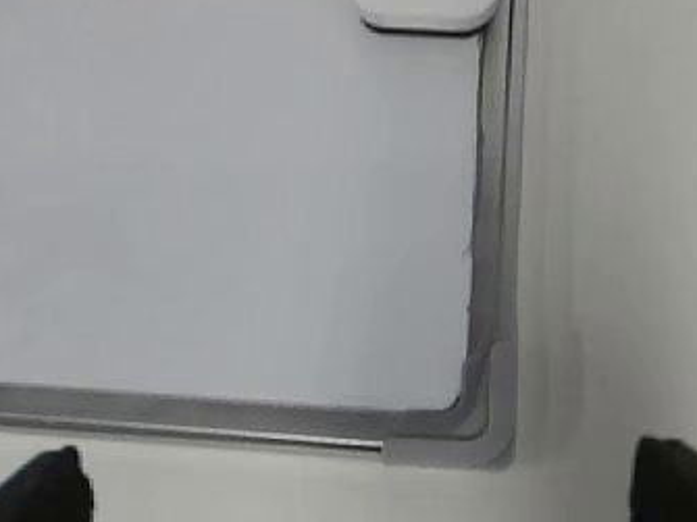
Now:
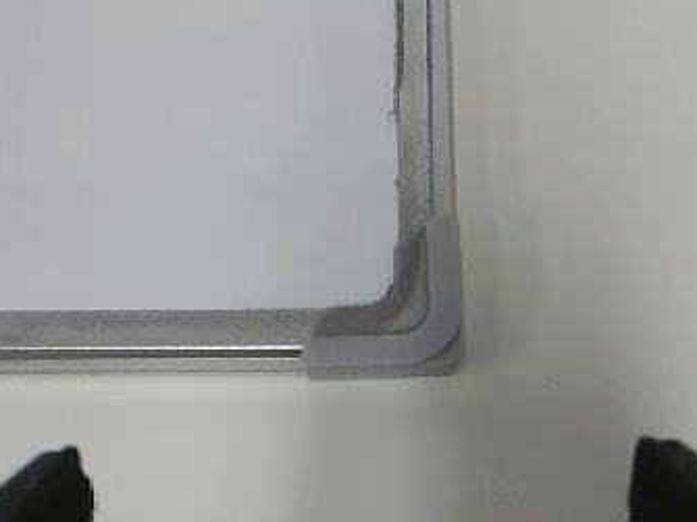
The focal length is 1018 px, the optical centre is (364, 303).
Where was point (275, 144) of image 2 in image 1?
[369, 267]
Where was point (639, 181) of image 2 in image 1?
[670, 320]
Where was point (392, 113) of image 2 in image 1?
[467, 249]
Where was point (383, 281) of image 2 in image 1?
[451, 393]
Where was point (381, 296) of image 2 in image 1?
[449, 405]
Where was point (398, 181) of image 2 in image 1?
[469, 309]
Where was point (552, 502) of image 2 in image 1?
out of view
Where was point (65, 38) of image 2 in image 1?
[199, 161]
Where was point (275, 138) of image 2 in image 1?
[369, 262]
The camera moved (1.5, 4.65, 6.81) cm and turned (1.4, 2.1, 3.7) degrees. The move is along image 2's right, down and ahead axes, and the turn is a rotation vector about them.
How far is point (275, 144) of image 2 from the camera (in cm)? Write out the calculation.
Match in image 1: (369, 267)
Lens distortion: small
Without the rotation = (369, 267) rotated by (-1.4, -2.1, -3.7) degrees = (330, 293)
Parallax in y = 293 − 144 = 149 px
Pixels from centre = 293 − 303 = -10 px
Depth = (focal length × move down − pixels from centre × move ahead) ÷ parallax = (1018 × 4.65 − (-10) × 6.81) ÷ 149 = (4733.7 − (-68.1)) ÷ 149 = 4801.8 ÷ 149 = 32.2 cm
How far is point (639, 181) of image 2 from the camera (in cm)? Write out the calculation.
Match in image 1: (670, 320)
Lens distortion: small
Without the rotation = (670, 320) rotated by (-1.4, -2.1, -3.7) degrees = (631, 326)
Parallax in y = 326 − 181 = 145 px
Pixels from centre = 326 − 303 = 23 px
Depth = (focal length × move down − pixels from centre × move ahead) ÷ parallax = (1018 × 4.65 − 23 × 6.81) ÷ 145 = (4733.7 − 156.63) ÷ 145 = 4577.07 ÷ 145 = 31.6 cm
